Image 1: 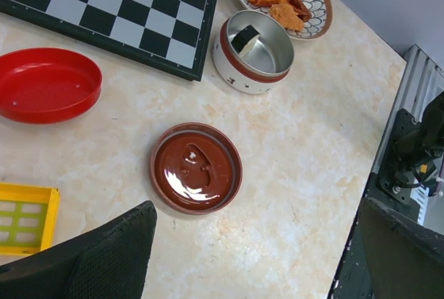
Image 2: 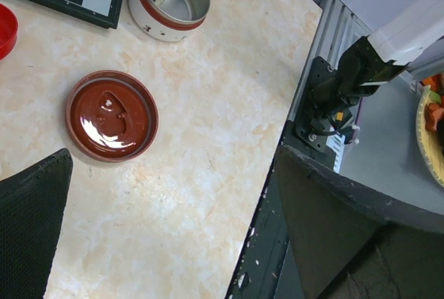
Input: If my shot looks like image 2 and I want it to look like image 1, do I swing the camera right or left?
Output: left
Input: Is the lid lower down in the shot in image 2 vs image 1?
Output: no
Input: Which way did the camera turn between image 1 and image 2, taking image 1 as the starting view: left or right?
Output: right
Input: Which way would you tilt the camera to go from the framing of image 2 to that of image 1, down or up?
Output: up
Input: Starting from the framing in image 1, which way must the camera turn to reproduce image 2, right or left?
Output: right
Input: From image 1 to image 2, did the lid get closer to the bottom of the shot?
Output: no
